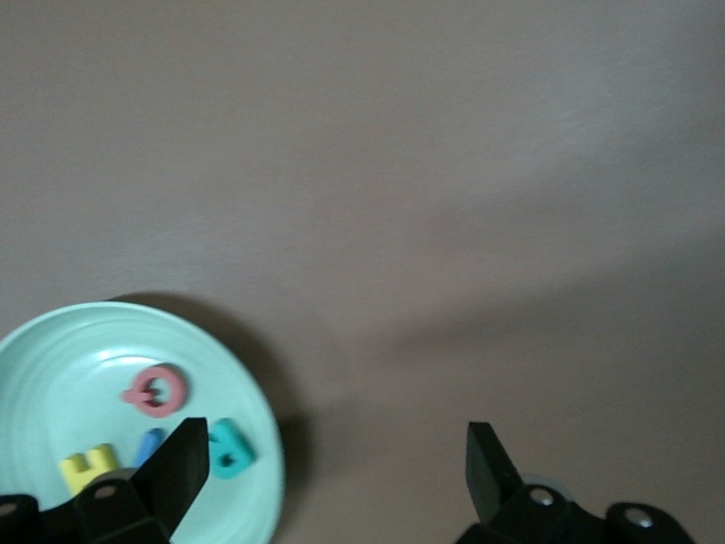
The photo places the spot at pixel (236, 84) at a depth of 10.4 inches.
As far as I can tell, the spot at pixel (574, 450) is 10.7 inches from the camera.
As far as I can tell, the spot at pixel (340, 501) is 11.1 inches from the camera.
The spot at pixel (594, 143) appears at a camera distance of 10.1 inches.
The spot at pixel (176, 102) appears at a camera distance of 10.5 inches.
Measured from the camera, the spot at pixel (701, 405) is 10.5 inches away.
